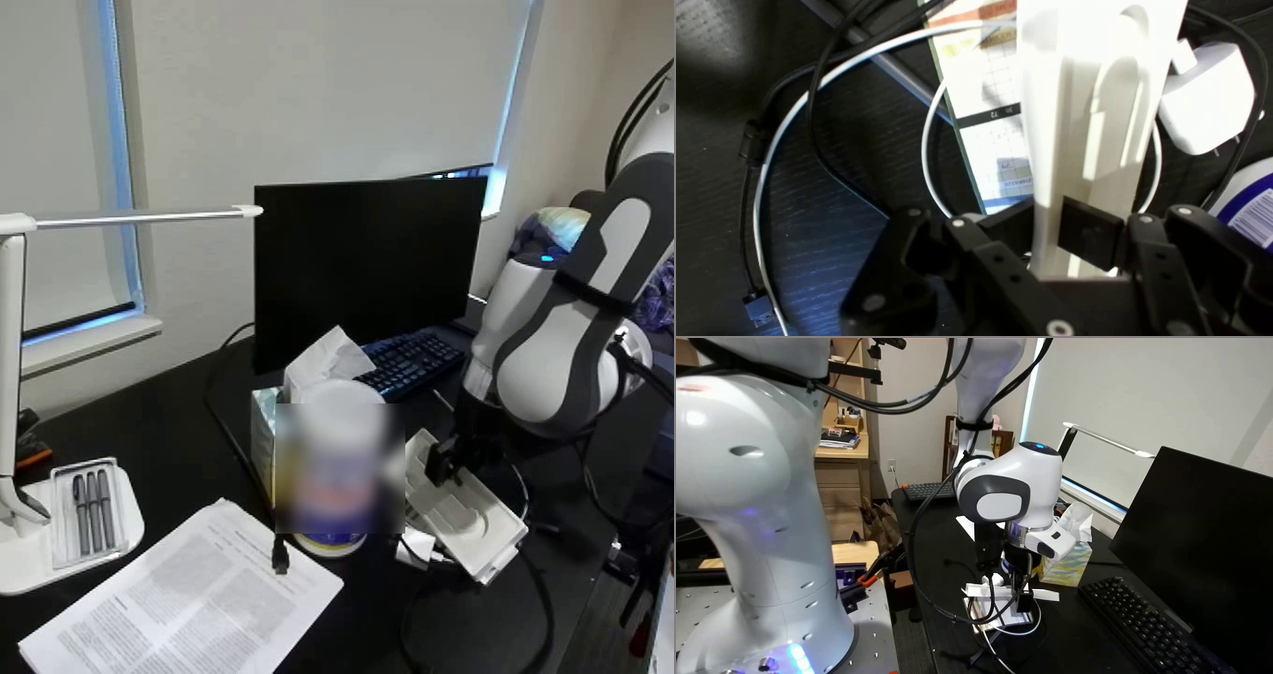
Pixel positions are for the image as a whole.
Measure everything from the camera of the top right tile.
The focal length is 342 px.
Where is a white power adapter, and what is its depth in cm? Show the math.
Location: (1208, 98)
Opposite edges: (1194, 155), (1221, 42)
Span in pixels = sqrt((1221 - 1194)^2 + (155 - 42)^2) = 116 px
True span: about 5.9 cm
Depth = focal length * true span / span in pixels = 342 * 5.9 / 116 = 17.4 cm
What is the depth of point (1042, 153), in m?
0.146
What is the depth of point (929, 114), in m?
0.191
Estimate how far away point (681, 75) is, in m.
0.180
